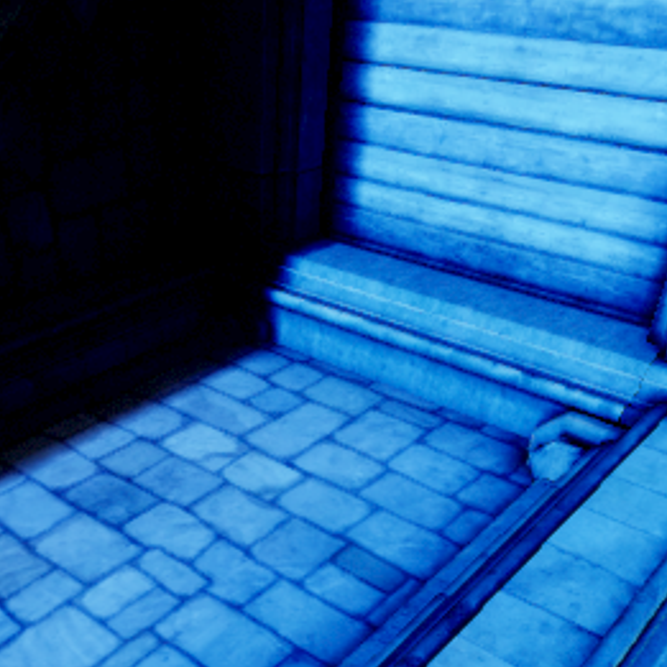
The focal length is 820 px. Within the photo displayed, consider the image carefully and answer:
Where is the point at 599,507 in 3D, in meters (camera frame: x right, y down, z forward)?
(1.11, 0.77, 3.55)

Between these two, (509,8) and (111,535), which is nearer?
(111,535)

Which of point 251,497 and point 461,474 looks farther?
point 461,474

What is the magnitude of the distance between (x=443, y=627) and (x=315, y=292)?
3.07 m

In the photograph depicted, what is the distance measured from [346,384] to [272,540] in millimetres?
1647

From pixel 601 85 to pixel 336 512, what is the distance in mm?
2642

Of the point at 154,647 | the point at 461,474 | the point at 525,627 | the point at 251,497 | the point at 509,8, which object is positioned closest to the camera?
the point at 525,627

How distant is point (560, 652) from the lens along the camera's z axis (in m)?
2.74

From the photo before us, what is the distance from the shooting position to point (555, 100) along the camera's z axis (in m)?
5.01

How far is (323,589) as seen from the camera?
11.4 feet

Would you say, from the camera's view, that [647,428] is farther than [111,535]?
Yes

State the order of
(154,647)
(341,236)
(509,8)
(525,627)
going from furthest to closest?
(341,236) > (509,8) > (154,647) > (525,627)

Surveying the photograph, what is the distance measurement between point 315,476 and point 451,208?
6.95ft

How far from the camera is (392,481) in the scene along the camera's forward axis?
4.29m

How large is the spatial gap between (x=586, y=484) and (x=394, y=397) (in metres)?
1.64

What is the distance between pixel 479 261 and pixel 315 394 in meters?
1.36

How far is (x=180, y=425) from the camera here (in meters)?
4.64

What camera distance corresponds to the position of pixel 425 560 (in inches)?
146

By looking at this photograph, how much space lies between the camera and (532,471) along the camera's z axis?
4404mm

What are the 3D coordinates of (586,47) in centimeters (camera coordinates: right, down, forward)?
(126, -139, 485)

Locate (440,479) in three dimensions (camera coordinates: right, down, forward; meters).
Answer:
(0.55, 0.80, 4.35)

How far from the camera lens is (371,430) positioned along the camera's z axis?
15.5 feet

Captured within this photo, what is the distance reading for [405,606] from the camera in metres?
3.34
